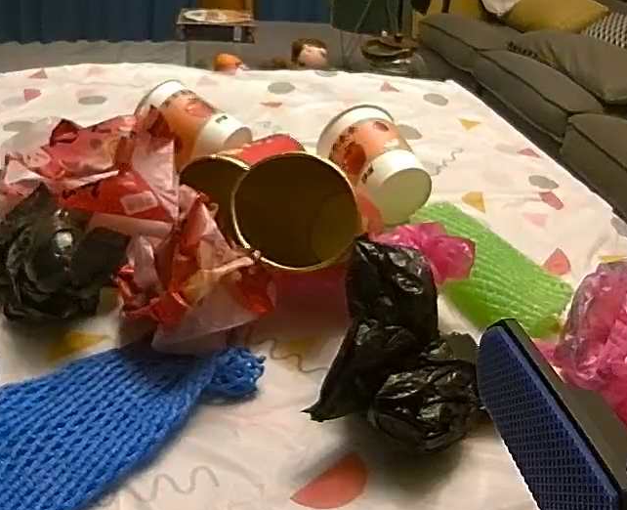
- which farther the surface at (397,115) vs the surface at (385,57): The surface at (385,57).
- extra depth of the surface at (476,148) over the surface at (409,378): 0.351 metres.
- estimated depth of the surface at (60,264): 0.278 metres.
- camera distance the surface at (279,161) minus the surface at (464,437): 0.047 metres.
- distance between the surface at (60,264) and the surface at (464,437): 0.221 metres.
